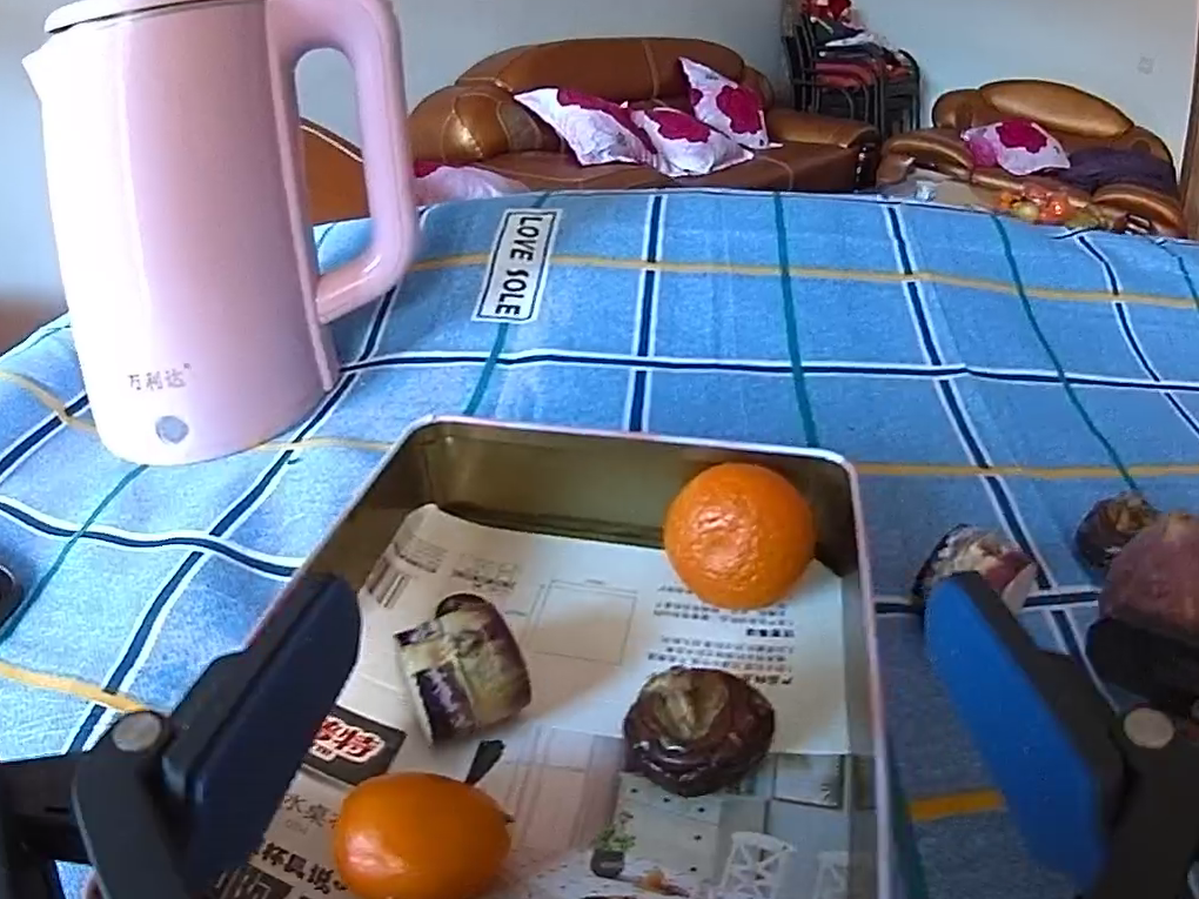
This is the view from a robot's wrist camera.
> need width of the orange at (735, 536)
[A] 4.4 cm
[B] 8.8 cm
[A]
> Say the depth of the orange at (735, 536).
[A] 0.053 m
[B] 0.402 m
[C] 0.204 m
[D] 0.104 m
[C]
